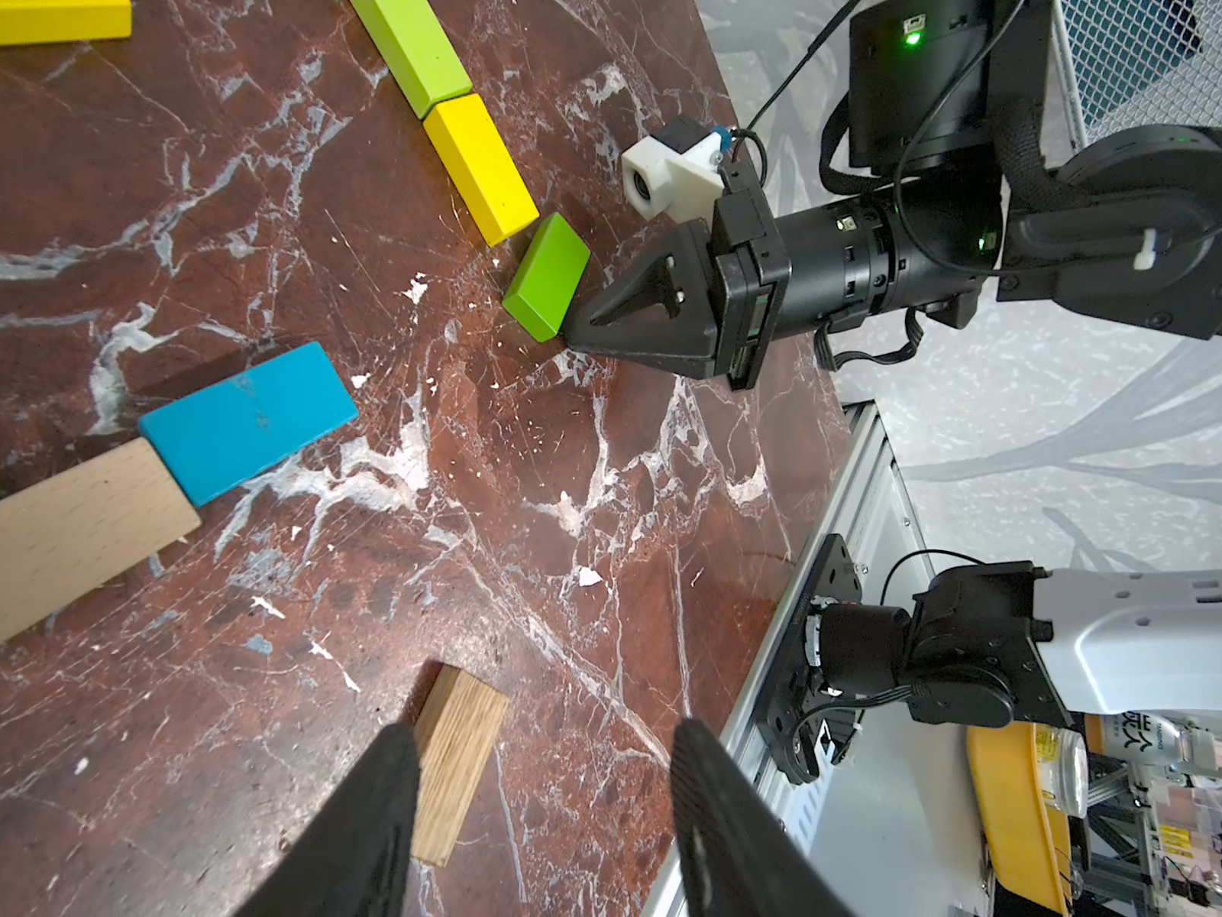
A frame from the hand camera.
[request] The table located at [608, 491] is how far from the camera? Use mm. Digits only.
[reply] 297
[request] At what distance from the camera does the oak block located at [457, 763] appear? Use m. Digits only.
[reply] 0.200
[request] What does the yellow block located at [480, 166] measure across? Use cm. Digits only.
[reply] 3.3
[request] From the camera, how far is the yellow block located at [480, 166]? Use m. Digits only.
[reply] 0.247
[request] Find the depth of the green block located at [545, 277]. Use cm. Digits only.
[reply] 26.6
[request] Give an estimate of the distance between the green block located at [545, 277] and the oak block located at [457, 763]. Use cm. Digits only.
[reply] 21.2
